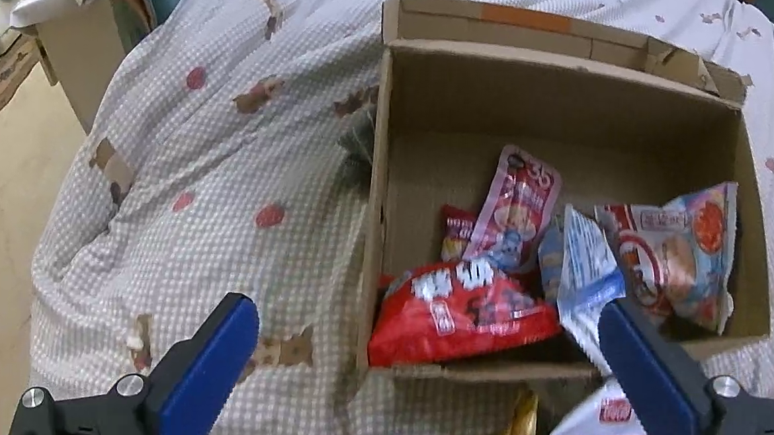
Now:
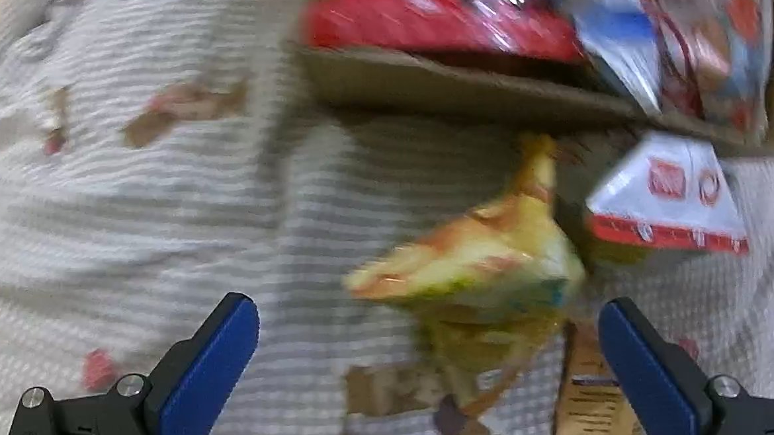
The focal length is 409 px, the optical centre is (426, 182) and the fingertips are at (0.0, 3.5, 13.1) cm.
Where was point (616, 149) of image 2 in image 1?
[583, 387]
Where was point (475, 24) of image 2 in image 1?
[480, 334]
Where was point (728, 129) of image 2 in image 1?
[698, 320]
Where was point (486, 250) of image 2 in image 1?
out of view
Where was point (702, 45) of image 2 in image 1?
[671, 262]
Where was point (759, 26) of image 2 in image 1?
[723, 229]
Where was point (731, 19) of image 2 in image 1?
[697, 235]
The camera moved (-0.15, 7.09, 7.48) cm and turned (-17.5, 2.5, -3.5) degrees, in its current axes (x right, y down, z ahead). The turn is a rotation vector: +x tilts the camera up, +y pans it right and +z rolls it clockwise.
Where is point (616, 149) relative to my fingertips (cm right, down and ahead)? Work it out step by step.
In image 1: (583, 387)
Lens distortion: too large to triangulate
Depth ≈ 16.0 cm
Right of the camera ≈ 8.1 cm
Down from the camera ≈ -1.4 cm
Offset = (right, down, depth) − fingertips = (8.1, -1.4, 16.0) − (0.0, 3.5, 13.1) = (8.1, -4.9, 2.9) cm
Would closing now pinch that exact spot? no
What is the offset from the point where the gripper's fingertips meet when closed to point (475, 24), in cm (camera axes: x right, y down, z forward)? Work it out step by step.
In image 1: (480, 334)
Lens distortion: too large to triangulate
Depth ≈ 13.6 cm
Right of the camera ≈ 1.7 cm
Down from the camera ≈ -5.6 cm
Offset = (right, down, depth) − fingertips = (1.7, -5.6, 13.6) − (0.0, 3.5, 13.1) = (1.7, -9.1, 0.5) cm
Would closing now pinch that exact spot? no
